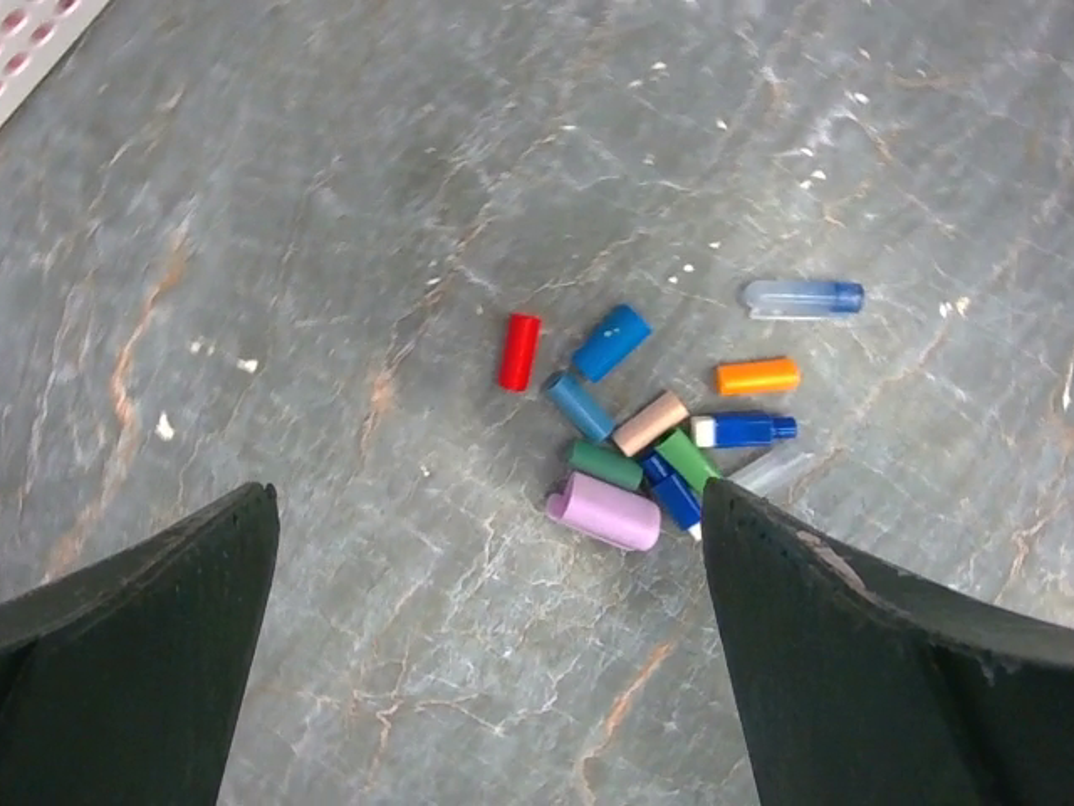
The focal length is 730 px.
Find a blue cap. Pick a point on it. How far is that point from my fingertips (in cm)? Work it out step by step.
Where the fingertips would meet: pixel (486, 496), depth ~ 14.9 cm
Blue cap: pixel (620, 331), depth ~ 28.2 cm
Ahead = object depth - fingertip depth = 28.2 - 14.9 = 13.3 cm
Right of the fingertips ~ 5.0 cm
Down from the fingertips ~ -4.7 cm
Total distance = sqrt(ahead**2 + right**2 + down**2) = sqrt(13.3**2 + 5.0**2 + (-4.7)**2) = 15.0 cm
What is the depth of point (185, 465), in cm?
31.4
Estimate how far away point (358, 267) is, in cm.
29.4
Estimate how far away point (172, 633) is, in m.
0.10
